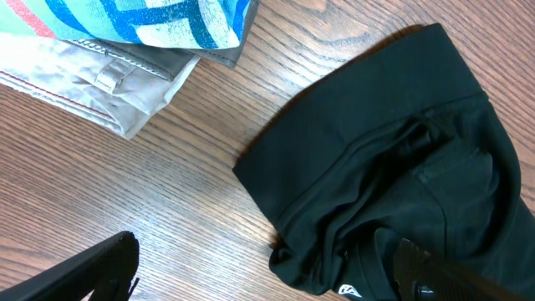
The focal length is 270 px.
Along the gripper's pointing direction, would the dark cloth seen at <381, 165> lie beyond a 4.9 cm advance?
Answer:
yes
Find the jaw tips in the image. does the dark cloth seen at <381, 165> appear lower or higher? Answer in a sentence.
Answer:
In the image, the dark cloth seen at <381, 165> appears higher than the jaw tips.
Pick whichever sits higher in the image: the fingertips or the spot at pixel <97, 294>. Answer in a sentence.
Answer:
The fingertips are higher in the image.
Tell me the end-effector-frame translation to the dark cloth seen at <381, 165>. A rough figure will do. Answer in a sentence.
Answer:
The gripper should go 9 cm right, 3 cm down and 12 cm forward.
